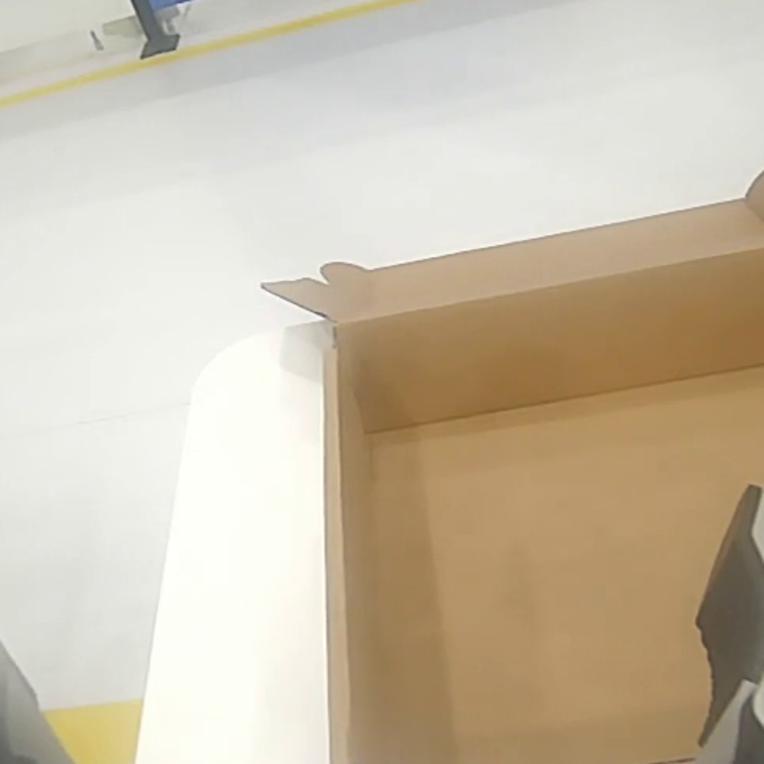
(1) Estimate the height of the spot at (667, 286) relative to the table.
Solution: Its height is 56 mm.
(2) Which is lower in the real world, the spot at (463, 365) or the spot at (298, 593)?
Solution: The spot at (298, 593) is lower.
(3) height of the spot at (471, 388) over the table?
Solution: It's 20 mm up.
